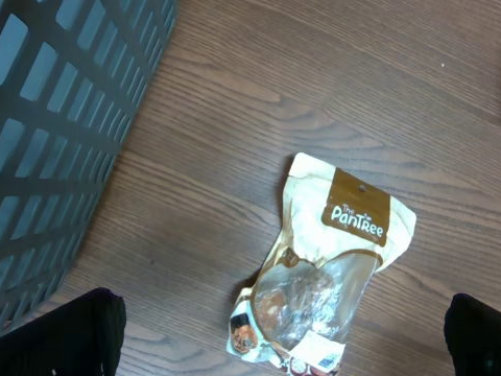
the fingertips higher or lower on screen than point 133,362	Higher
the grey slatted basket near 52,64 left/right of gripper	Left
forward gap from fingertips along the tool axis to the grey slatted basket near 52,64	10.1 centimetres
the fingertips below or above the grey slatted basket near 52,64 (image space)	Below
